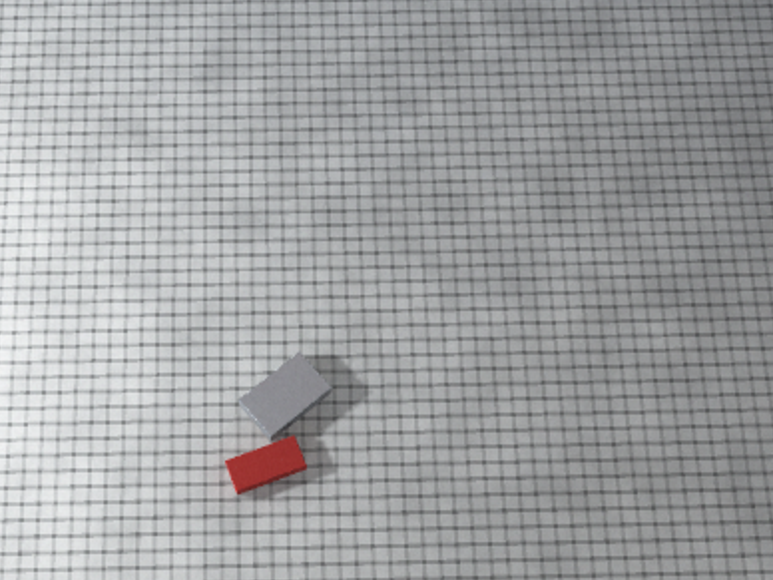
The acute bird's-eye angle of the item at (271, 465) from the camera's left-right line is 22°.
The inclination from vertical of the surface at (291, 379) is 90°.
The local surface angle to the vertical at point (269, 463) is 90°.
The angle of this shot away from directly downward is 22°.
